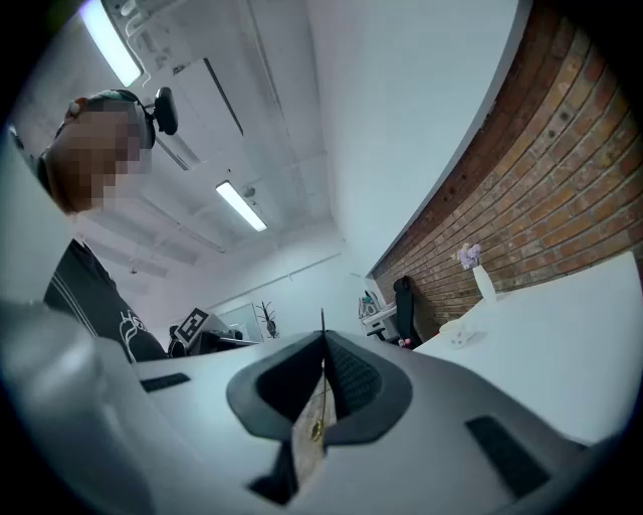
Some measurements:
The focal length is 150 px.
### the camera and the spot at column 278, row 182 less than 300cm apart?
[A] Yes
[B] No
[A]

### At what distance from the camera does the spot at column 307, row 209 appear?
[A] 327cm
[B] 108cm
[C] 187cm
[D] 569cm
[A]

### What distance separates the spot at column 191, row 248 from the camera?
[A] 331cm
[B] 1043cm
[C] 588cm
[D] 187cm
[A]

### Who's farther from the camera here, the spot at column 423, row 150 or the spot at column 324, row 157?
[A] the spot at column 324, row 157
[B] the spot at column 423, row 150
[A]

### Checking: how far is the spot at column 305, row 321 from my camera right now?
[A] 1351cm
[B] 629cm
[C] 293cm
[C]

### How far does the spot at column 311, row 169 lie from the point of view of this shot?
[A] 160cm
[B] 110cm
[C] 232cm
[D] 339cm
[C]

